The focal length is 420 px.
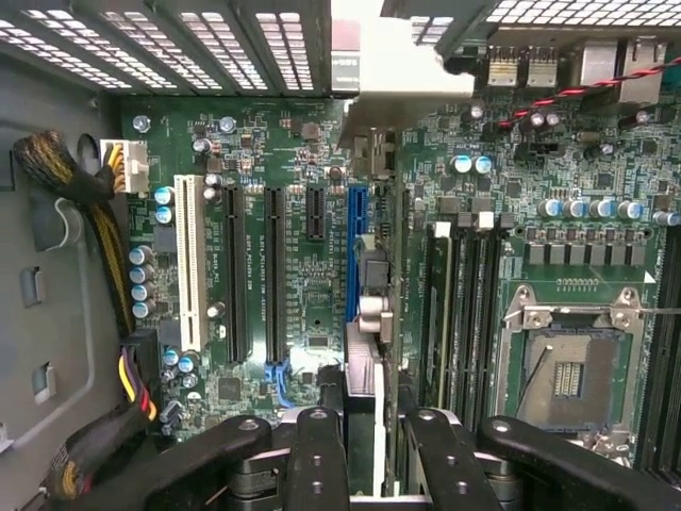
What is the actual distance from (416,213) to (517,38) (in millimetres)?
86

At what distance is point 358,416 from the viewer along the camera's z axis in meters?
0.123

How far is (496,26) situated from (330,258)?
124 millimetres

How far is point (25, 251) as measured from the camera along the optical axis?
152 millimetres

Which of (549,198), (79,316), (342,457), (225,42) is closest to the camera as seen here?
(342,457)

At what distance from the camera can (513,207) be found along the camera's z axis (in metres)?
0.211

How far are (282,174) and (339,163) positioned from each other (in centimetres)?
2.9

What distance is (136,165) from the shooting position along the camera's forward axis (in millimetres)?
186

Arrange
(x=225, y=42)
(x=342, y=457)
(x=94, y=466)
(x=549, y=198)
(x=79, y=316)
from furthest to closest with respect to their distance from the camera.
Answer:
(x=549, y=198)
(x=79, y=316)
(x=94, y=466)
(x=225, y=42)
(x=342, y=457)

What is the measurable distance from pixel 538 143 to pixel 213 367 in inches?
7.78

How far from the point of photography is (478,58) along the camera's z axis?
0.599 ft

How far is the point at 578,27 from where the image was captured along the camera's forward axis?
0.165 metres

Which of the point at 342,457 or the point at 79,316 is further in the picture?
the point at 79,316

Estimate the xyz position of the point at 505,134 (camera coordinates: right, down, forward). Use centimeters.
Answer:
(7.7, -5.8, 19.3)

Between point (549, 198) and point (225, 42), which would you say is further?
point (549, 198)

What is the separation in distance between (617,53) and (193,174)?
199 mm

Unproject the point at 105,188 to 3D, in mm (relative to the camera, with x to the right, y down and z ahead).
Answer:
(-89, -27, 158)

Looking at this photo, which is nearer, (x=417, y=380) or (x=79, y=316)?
(x=79, y=316)

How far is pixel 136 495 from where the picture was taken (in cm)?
7.6

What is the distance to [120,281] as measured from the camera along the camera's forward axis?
0.205 metres

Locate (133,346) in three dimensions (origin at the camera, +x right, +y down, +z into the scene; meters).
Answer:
(-0.098, 0.041, 0.198)

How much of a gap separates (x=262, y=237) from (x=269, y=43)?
0.332 ft

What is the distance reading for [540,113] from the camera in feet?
0.655
